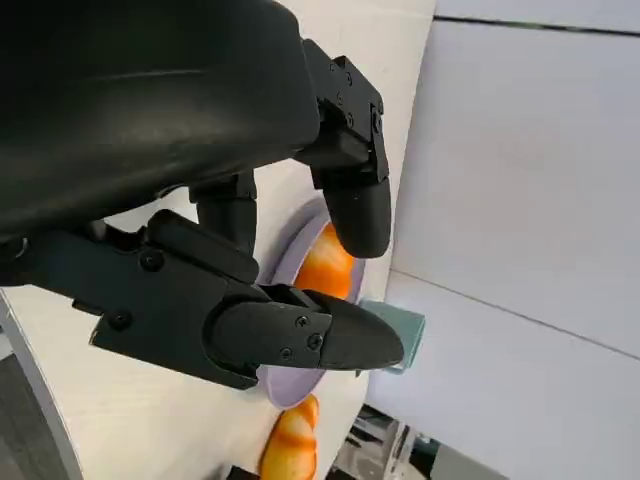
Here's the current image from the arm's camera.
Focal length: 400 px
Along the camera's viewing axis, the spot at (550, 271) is 57.6 cm out.
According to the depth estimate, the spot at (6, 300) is 14.3 cm from the camera.
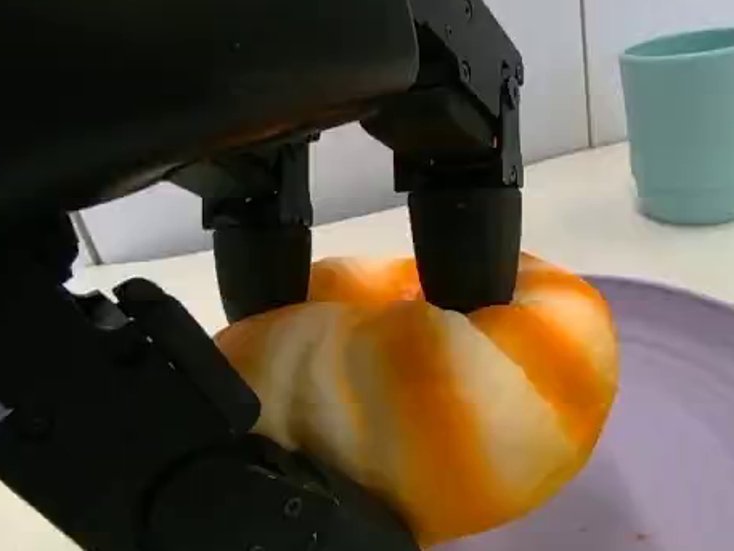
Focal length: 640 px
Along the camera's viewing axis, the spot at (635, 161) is 35.8 cm out.
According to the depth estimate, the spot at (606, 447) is 21.3 cm from the camera.
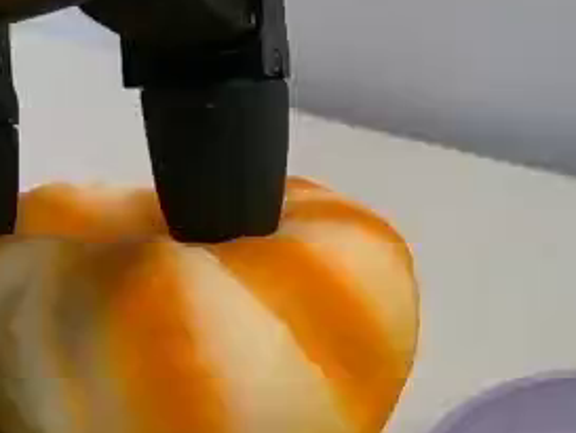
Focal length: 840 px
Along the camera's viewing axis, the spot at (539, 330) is 34.1 cm out.
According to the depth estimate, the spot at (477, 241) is 39.0 cm from the camera.
